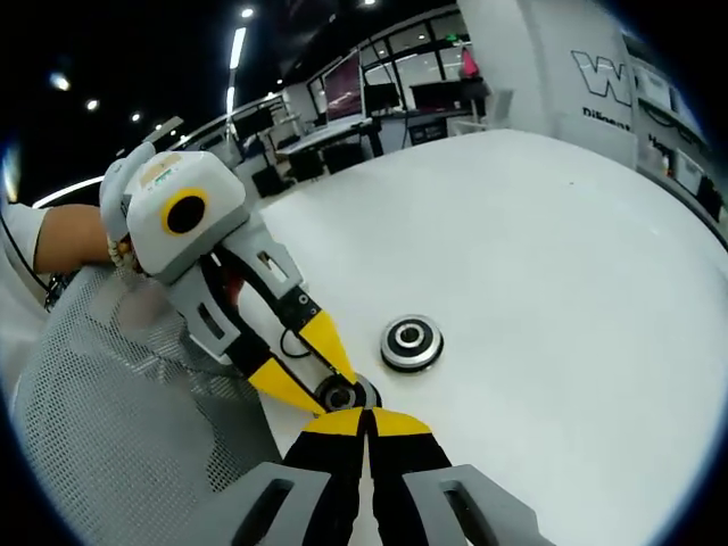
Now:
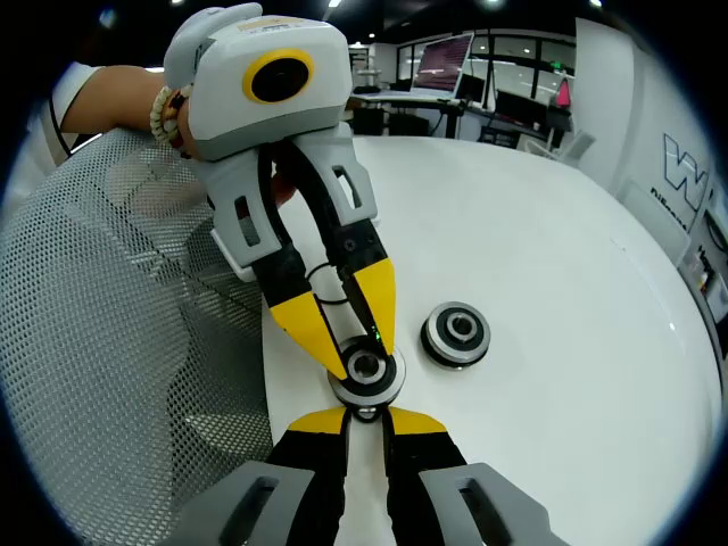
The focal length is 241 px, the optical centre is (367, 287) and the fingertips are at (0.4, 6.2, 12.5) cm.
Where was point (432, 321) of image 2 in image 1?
[384, 341]
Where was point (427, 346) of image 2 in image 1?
[388, 363]
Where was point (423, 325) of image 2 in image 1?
[380, 347]
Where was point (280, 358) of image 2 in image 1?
[279, 415]
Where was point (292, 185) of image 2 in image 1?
[236, 276]
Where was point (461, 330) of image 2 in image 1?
[410, 339]
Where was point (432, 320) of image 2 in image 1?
[384, 340]
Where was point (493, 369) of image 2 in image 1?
[455, 359]
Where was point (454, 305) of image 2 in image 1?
[398, 320]
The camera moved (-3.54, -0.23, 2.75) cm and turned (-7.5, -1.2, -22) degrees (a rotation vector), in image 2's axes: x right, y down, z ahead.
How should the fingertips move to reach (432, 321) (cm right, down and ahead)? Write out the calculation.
Match in image 1: (384, 341)
Lens distortion: small
Corrected for the turn = (384, 341) rotated by (7.5, 1.2, 22) degrees = (373, 313)
Parallax in x = 373 - 432 = -59 px
Pixels from centre = 373 - 367 = 6 px
Depth = (focal length * move right - pixels from centre * move ahead) / parallax = (241 * (-3.54) - 6 * 2.75) / (-59) = (-853.14 - 16.5) / (-59) = -869.64 / (-59) = 14.7 cm
Right of the camera = (x - centre x) * depth / focal length = (432 - 367) * 14.7 / 241 = 4.0 cm
Down from the camera = (y - centre y) * depth / focal length = (321 - 287) * 14.7 / 241 = 2.1 cm
From the fingertips = (right, down, depth) - fingertips = (4.0, 2.1, 14.7) - (0.4, 6.2, 12.5) = (3.6, -4.1, 2.2) cm
Between the fingers? no
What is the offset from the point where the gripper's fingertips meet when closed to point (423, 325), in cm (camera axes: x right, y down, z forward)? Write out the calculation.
Match in image 1: (380, 347)
Lens distortion: small
Corrected for the turn = (380, 347) rotated by (7.5, 1.2, 22) degrees = (368, 317)
Parallax in x = 368 - 423 = -55 px
Pixels from centre = 368 - 367 = 1 px
Depth = (focal length * move right - pixels from centre * move ahead) / parallax = (241 * (-3.54) - 1 * 2.75) / (-55) = (-853.14 - 2.75) / (-55) = -855.89 / (-55) = 15.6 cm
Right of the camera = (x - centre x) * depth / focal length = (423 - 367) * 15.6 / 241 = 3.6 cm
Down from the camera = (y - centre y) * depth / focal length = (325 - 287) * 15.6 / 241 = 2.5 cm
From the fingertips = (right, down, depth) - fingertips = (3.6, 2.5, 15.6) - (0.4, 6.2, 12.5) = (3.2, -3.7, 3.1) cm
Between the fingers? no
